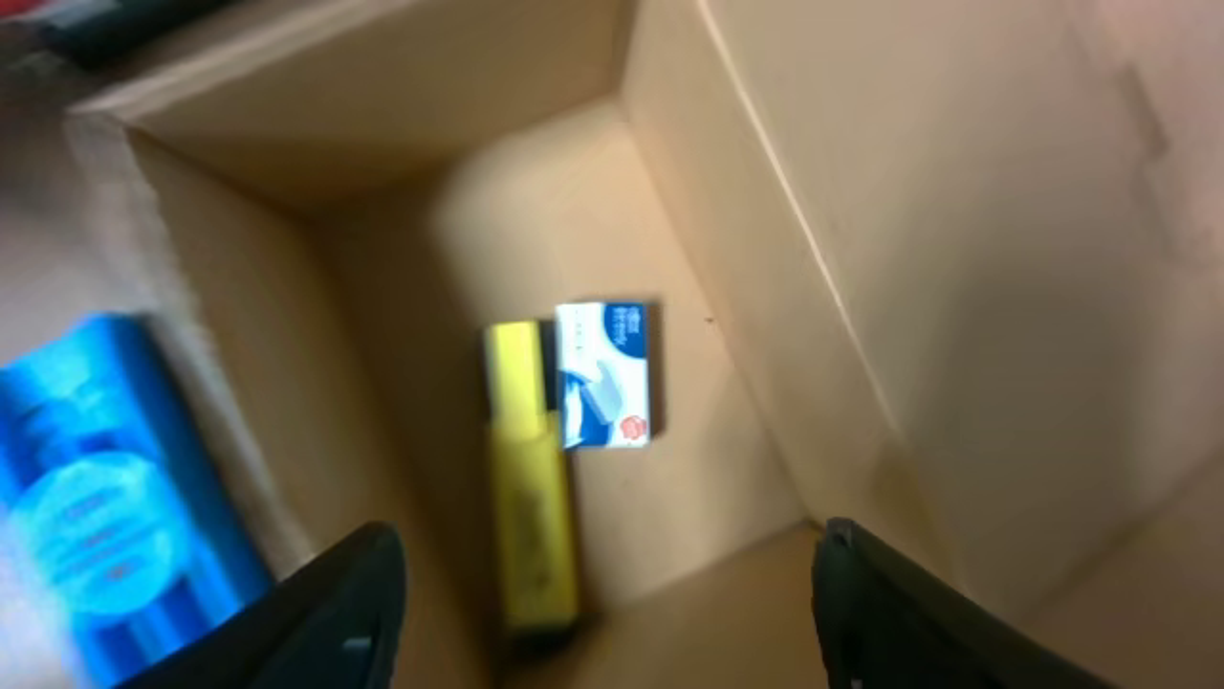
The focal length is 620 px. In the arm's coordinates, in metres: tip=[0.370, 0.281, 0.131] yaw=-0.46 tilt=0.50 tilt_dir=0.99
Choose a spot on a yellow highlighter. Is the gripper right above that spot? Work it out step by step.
Yellow highlighter: at (524, 427)
Going straight down, the gripper lands at: (582, 458)
Gap right in the image ~ -0.021 m
Gap up in the image ~ 0.013 m
Image right, in the arm's axes = (cos(yaw), sin(yaw)) = (cos(-0.46), sin(-0.46)) = (0.896, -0.444)
Image up, in the arm's axes = (-sin(yaw), cos(yaw)) = (0.444, 0.896)
Move = gap right * image right + gap up * image up = -0.021 * (0.896, -0.444) + 0.013 * (0.444, 0.896) = (-0.013, 0.021) m
Goal = tip + move = (0.370, 0.281) + (-0.013, 0.021) = (0.357, 0.302) m
Distance to move = sqrt((-0.013)**2 + 0.021**2) = 0.025 m
Lined up (within 0.02 m)? 0.025 >= 0.02, so no
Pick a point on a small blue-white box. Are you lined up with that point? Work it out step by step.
Small blue-white box: at (601, 326)
Going straight down, the gripper lands at: (582, 458)
Gap right in the image ~ 0.006 m
Gap up in the image ~ 0.050 m
Image right, in the arm's axes = (cos(yaw), sin(yaw)) = (cos(-0.46), sin(-0.46)) = (0.896, -0.444)
Image up, in the arm's axes = (-sin(yaw), cos(yaw)) = (0.444, 0.896)
Move = gap right * image right + gap up * image up = 0.006 * (0.896, -0.444) + 0.050 * (0.444, 0.896) = (0.028, 0.042) m
Goal = tip + move = (0.370, 0.281) + (0.028, 0.042) = (0.398, 0.323) m
Distance to move = sqrt(0.028**2 + 0.042**2) = 0.050 m
Lined up (within 0.02 m)? 0.050 >= 0.02, so no
